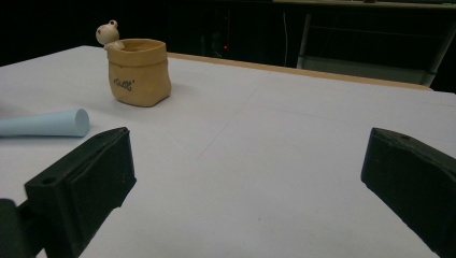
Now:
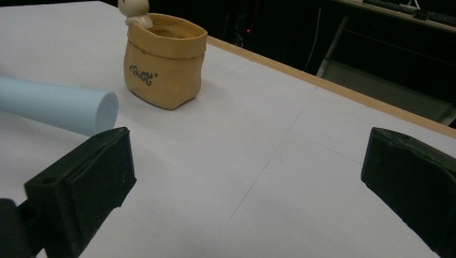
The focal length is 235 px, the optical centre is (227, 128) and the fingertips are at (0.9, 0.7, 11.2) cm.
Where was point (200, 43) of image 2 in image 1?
[161, 51]
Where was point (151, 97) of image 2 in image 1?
[133, 100]
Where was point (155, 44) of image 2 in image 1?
[128, 58]
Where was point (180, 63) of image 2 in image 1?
[149, 69]
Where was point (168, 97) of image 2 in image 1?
[146, 96]
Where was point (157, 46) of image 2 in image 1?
[129, 59]
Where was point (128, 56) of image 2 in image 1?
[111, 73]
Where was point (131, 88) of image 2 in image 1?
[118, 98]
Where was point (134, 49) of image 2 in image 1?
[114, 66]
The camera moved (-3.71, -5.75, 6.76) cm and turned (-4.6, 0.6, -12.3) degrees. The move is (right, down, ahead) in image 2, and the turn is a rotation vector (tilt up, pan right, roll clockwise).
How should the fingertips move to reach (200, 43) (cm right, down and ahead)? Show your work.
Match in image 1: (161, 51)
Lens distortion: small
With the camera's turn undone = (161, 51) rotated by (4.6, -0.6, 12.3) degrees = (177, 16)
Disparity in y = 16 - 43 = -27 px
Pixels from centre = 16 - 128 = -112 px
Depth = (focal length * move down - pixels from centre * move ahead) / disparity = (235 * (-5.75) - (-112) * 6.76) / (-27) = (-1351.25 - (-757.12)) / (-27) = -594.13 / (-27) = 22.0 cm
Right of the camera = (x - centre x) * depth / focal length = (200 - 227) * 22.0 / 235 = -2.5 cm
Down from the camera = (y - centre y) * depth / focal length = (43 - 128) * 22.0 / 235 = -8.0 cm
Offset = (right, down, depth) - fingertips = (-2.5, -8.0, 22.0) - (0.9, 0.7, 11.2) = (-3.4, -8.7, 10.8) cm
Would the fingertips close on that exact spot? no
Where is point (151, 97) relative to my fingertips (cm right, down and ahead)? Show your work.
Match in image 1: (133, 100)
Lens distortion: small
With the camera's turn undone = (133, 100) rotated by (4.6, -0.6, 12.3) degrees = (139, 60)
Disparity in y = 60 - 97 = -37 px
Pixels from centre = 60 - 128 = -68 px
Depth = (focal length * move down - pixels from centre * move ahead) / disparity = (235 * (-5.75) - (-68) * 6.76) / (-37) = (-1351.25 - (-459.68)) / (-37) = -891.57 / (-37) = 24.1 cm
Right of the camera ≈ -7.9 cm
Down from the camera ≈ -3.3 cm
Offset = (right, down, depth) - fingertips = (-7.9, -3.3, 24.1) - (0.9, 0.7, 11.2) = (-8.8, -4.0, 12.9) cm
Would the fingertips close on that exact spot? no
